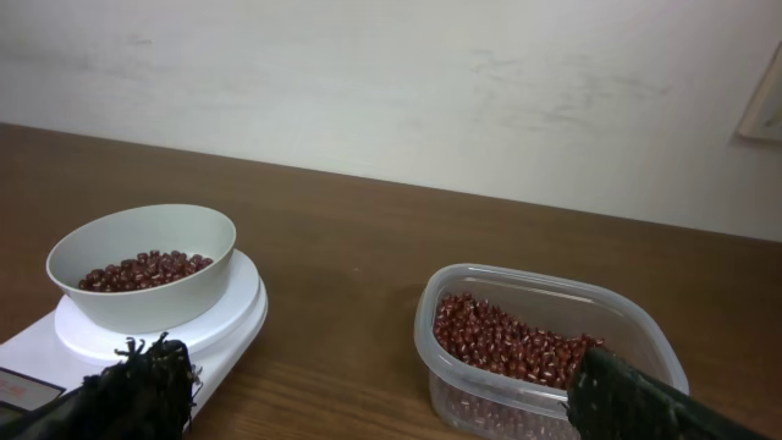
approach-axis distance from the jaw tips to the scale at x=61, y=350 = 13.8 centimeters
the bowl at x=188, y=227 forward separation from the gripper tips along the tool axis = 23.4 centimeters
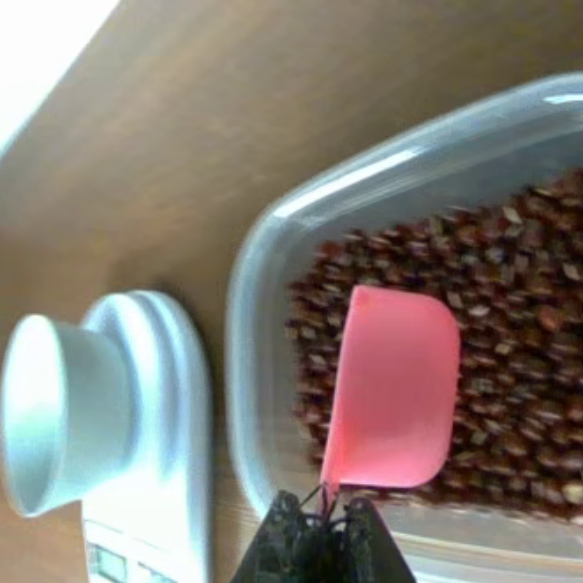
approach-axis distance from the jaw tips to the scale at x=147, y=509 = 20.0 centimeters
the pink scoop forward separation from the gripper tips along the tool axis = 2.2 centimeters
